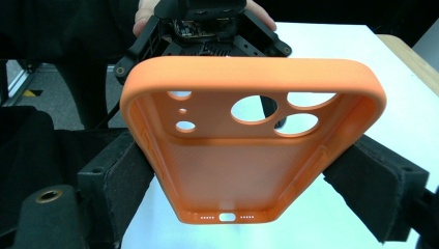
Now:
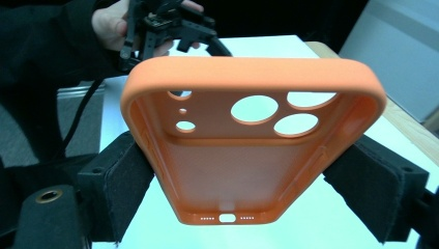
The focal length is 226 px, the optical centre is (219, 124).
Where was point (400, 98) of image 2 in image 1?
out of view
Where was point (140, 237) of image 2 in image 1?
[174, 225]
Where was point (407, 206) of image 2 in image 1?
on the gripper
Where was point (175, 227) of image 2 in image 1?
hidden
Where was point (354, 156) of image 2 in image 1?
on the gripper
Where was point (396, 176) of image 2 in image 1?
on the gripper
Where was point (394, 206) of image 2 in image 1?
on the gripper
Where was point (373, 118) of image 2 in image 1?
on the gripper
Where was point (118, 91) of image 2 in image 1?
hidden
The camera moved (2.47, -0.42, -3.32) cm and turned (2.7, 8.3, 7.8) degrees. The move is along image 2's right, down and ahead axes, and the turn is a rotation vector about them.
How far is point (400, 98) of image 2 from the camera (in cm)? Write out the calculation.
Match in image 1: out of view, so can't triangulate
Depth ≈ 138.4 cm
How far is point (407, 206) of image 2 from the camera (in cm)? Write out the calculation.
Match in image 1: it moves with the camera, so can't triangulate
Depth ≈ 6.4 cm
